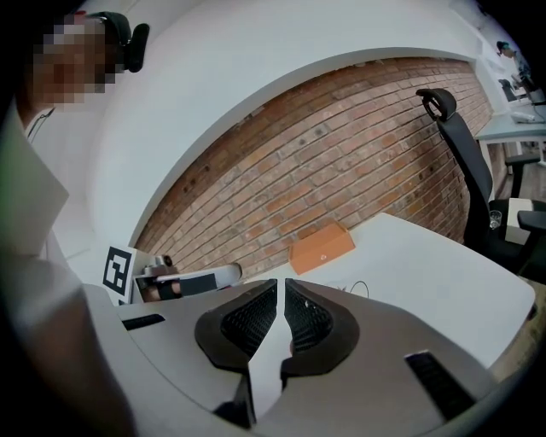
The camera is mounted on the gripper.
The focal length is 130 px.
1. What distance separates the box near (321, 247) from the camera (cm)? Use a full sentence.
The picture puts the box near (321, 247) at a depth of 44.1 centimetres.
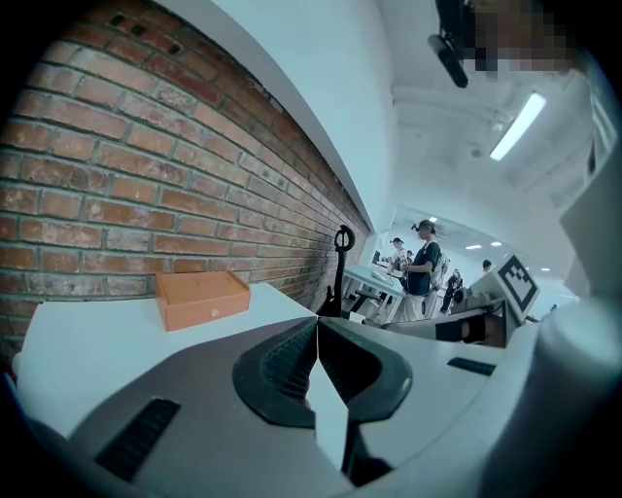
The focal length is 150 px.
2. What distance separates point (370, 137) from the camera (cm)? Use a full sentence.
The picture puts point (370, 137) at a depth of 89.0 centimetres.
